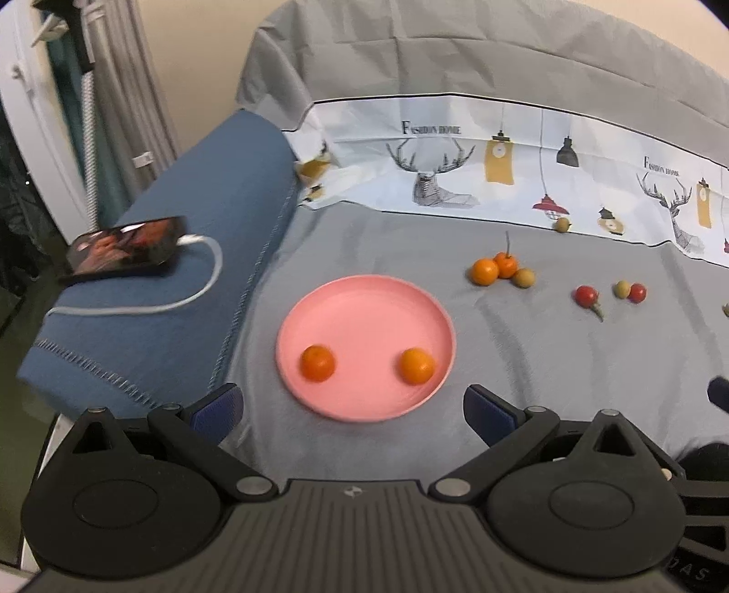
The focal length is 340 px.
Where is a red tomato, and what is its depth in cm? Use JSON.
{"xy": [636, 295], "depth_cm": 40.1}
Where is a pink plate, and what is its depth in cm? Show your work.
Pixel: (368, 319)
Opposite edges: (276, 348), (455, 348)
Apparent span = 455 - 276 = 179 px
True span ≈ 20.2 cm
Depth = focal length · true span / apparent span = 340 · 20.2 / 179 = 38.4 cm
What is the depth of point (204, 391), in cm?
31.8
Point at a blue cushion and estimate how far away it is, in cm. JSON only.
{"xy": [233, 186], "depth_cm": 42.9}
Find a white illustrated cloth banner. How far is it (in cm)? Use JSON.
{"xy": [441, 155], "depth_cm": 63.4}
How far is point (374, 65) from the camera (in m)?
0.554
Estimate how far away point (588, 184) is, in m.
0.587
